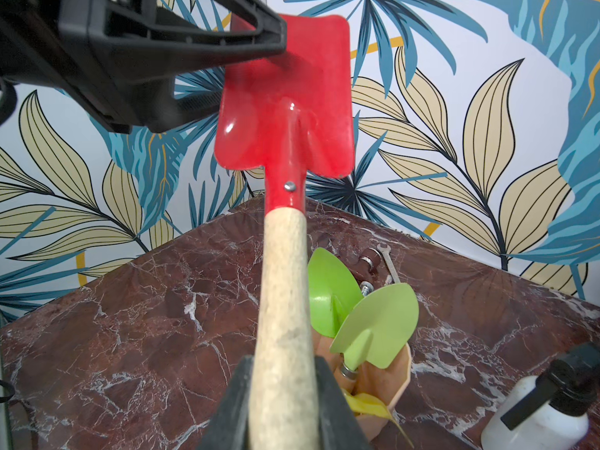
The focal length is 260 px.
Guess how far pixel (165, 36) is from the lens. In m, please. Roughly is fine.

It's roughly 0.10 meters from the lens.

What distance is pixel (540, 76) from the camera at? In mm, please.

438 millimeters or so.

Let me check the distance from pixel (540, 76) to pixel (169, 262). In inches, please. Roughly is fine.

29 inches

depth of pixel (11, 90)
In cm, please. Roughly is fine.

About 13 centimeters from the camera.

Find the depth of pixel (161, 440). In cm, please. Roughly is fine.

That's 31 centimeters.

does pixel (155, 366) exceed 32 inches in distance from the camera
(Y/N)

N.

